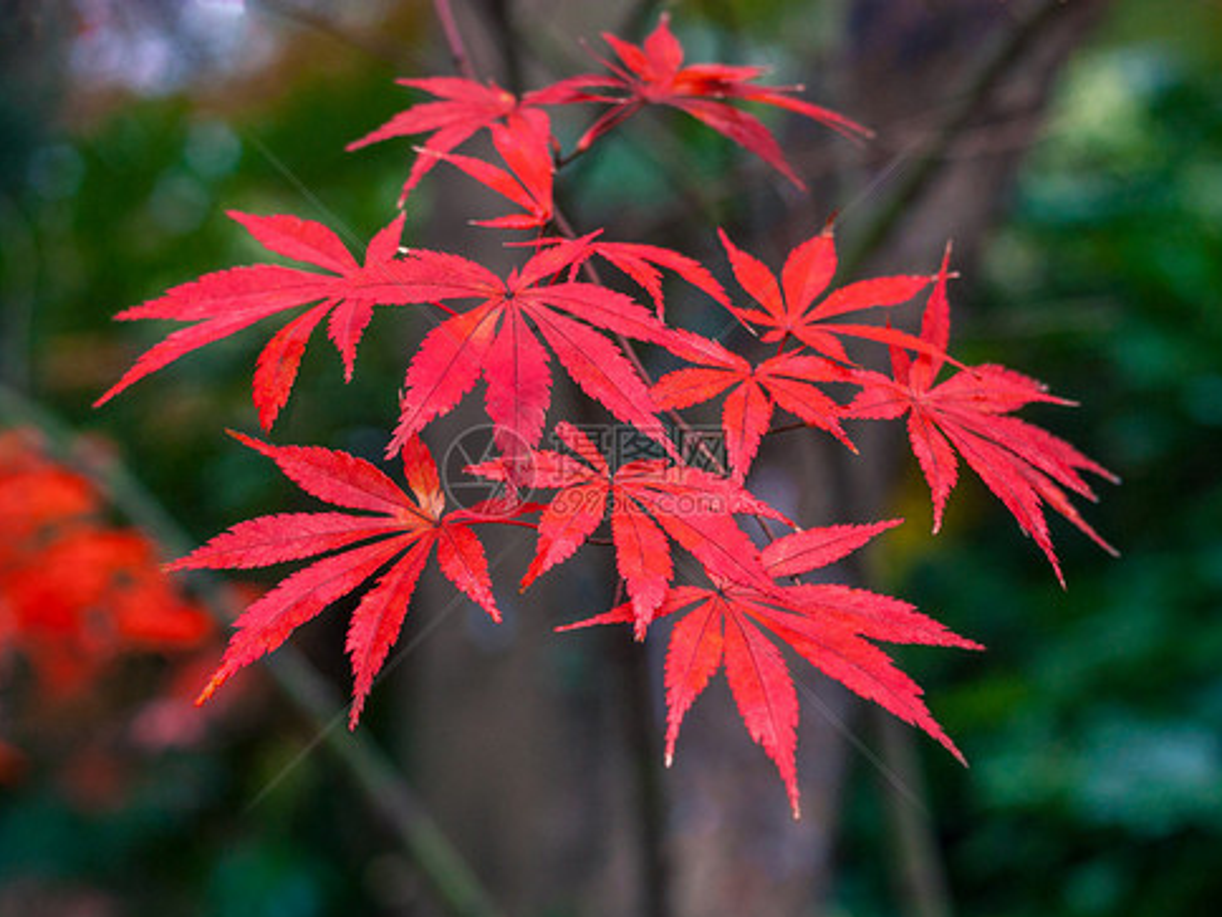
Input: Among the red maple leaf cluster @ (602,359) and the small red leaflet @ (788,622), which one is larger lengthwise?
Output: the red maple leaf cluster
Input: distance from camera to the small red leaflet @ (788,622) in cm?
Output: 23.8 cm
